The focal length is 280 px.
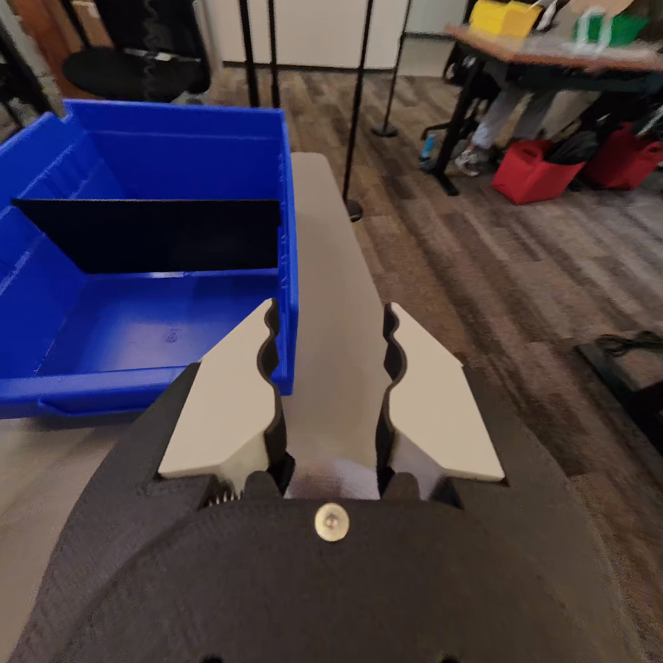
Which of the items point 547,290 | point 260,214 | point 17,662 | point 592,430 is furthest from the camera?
point 547,290

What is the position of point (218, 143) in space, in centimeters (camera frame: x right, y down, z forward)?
(-12.6, -20.9, 30.9)

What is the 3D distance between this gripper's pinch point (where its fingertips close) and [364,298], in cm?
14.1

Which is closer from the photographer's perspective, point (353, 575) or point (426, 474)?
point (353, 575)

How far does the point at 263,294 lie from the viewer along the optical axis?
0.914 ft

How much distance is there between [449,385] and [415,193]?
213.8cm

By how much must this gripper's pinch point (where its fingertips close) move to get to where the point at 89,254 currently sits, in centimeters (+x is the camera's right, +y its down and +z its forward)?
(-21.8, -5.4, 9.8)

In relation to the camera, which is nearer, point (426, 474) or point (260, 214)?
point (426, 474)

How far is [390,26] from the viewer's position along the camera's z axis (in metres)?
3.290

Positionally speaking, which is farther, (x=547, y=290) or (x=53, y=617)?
(x=547, y=290)

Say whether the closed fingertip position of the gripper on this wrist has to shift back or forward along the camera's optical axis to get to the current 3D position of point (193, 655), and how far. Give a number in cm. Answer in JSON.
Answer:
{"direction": "back", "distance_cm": 11.6}

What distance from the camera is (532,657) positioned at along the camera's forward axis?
1.44 inches

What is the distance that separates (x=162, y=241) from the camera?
248mm

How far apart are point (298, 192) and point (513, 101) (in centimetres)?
228.1

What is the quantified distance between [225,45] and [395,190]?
302.7 centimetres

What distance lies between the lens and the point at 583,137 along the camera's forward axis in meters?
1.605

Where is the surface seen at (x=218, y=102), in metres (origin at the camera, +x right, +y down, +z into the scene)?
(-1.066, -2.156, 2.621)

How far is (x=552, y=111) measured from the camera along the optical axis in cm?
218.1

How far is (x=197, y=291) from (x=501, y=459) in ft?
0.914

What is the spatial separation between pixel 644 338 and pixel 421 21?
5601 millimetres

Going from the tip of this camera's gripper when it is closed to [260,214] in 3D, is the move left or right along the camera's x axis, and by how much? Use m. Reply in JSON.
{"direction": "left", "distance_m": 0.061}

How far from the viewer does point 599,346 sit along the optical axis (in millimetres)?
1217

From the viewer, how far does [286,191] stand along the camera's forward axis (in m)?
0.201

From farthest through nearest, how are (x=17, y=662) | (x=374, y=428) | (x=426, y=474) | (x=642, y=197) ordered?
(x=642, y=197) > (x=374, y=428) > (x=426, y=474) > (x=17, y=662)

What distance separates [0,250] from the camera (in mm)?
195

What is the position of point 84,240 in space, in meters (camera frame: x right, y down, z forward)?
(-0.210, -0.078, 0.237)

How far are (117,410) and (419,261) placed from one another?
150.7 centimetres
